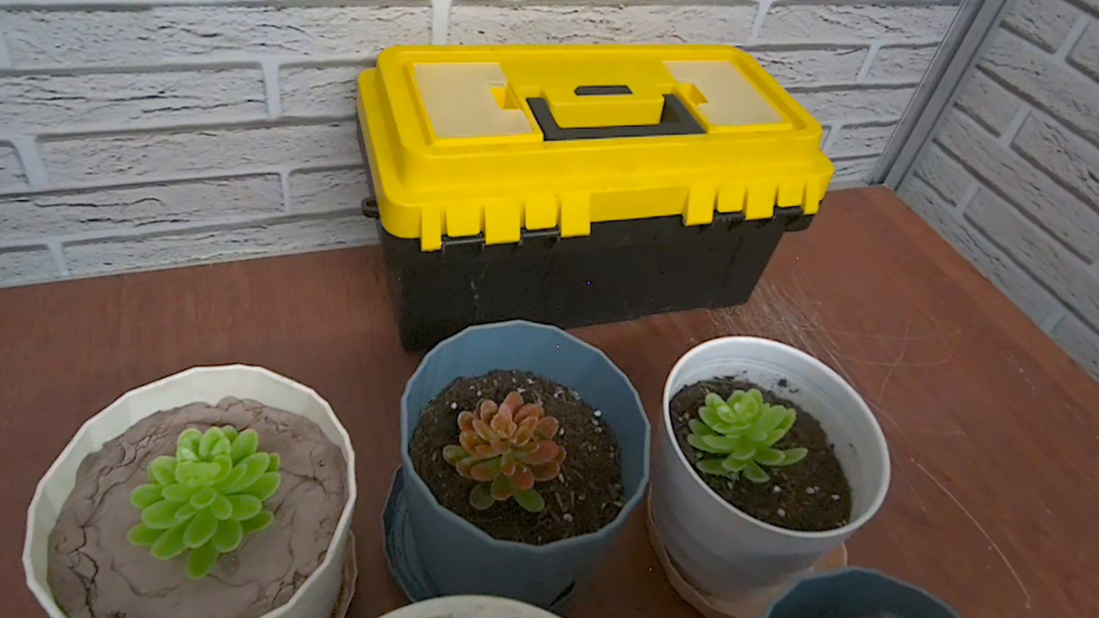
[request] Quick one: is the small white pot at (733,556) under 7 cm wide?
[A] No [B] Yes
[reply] A
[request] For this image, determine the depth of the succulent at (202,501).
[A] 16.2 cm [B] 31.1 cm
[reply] B
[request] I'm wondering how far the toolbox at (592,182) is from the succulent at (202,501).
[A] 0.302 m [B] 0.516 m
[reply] A
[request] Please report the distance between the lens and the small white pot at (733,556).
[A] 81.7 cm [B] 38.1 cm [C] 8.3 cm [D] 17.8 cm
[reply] B
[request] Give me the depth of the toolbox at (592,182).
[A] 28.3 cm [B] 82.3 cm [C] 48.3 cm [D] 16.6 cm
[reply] C
